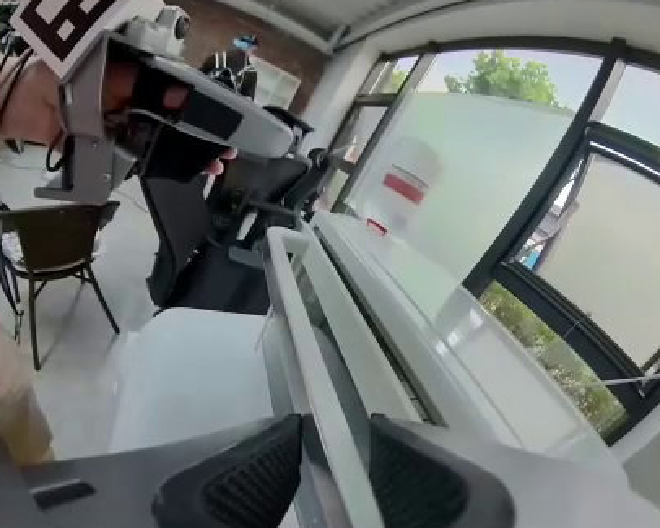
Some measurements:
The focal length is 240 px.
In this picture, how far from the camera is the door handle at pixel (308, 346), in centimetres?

roughly 12.0 cm

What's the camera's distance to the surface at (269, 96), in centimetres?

roughly 313.8 cm

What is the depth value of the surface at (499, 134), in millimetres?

roughly 1226 mm

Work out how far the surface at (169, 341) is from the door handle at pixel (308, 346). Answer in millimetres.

roughly 336 mm

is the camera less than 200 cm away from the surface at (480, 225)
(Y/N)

Y

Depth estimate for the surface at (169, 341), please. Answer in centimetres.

roughly 33.9 cm

